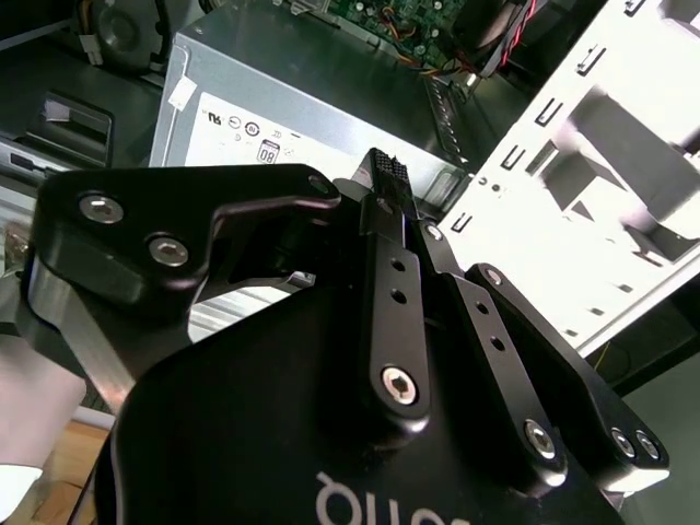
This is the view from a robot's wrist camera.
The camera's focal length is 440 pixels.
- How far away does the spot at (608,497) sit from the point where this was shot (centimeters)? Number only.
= 8.9
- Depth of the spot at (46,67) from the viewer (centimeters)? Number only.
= 29.3
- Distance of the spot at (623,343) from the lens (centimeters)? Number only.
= 166.1
